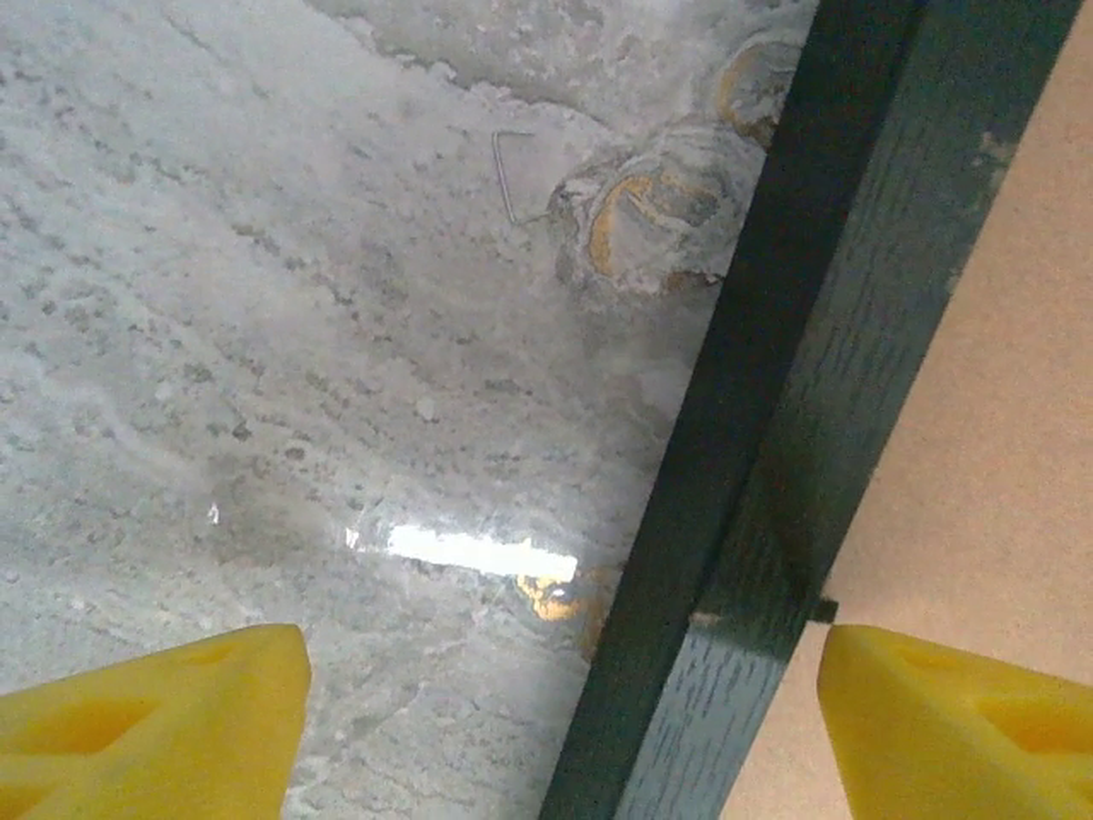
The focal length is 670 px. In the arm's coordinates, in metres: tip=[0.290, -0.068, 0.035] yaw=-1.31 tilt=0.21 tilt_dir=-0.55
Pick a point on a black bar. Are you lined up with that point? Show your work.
Black bar: pixel (912, 94)
Going straight down, the gripper lands at: (542, 575)
Error right in the image ≈ 0.038 m
Error up in the image ≈ 0.073 m
Image right, in the arm's axes = (cos(yaw), sin(yaw)) = (cos(-1.31), sin(-1.31)) = (0.258, -0.966)
Image up, in the arm's axes = (-sin(yaw), cos(yaw)) = (0.966, 0.258)
Move = error right × image right + error up × image up = 0.038 × (0.258, -0.966) + 0.073 × (0.966, 0.258) = (0.080, -0.018) m
New position = tip + move = (0.290, -0.068) + (0.080, -0.018) = (0.370, -0.086) m
Length of the move = √(0.080² + (-0.018)²) = 0.082 m
Lined up (within 0.02 m)? 0.082 ≥ 0.02, so no
